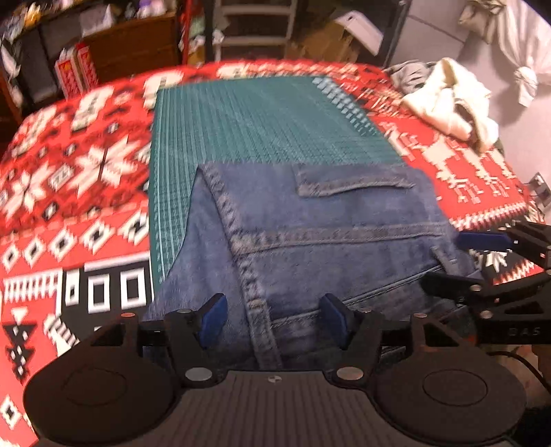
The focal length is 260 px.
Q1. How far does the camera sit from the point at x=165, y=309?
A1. Approximately 15.6 cm.

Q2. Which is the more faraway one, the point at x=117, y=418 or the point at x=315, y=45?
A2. The point at x=315, y=45.

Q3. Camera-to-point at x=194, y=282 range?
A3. Approximately 17.1 cm.

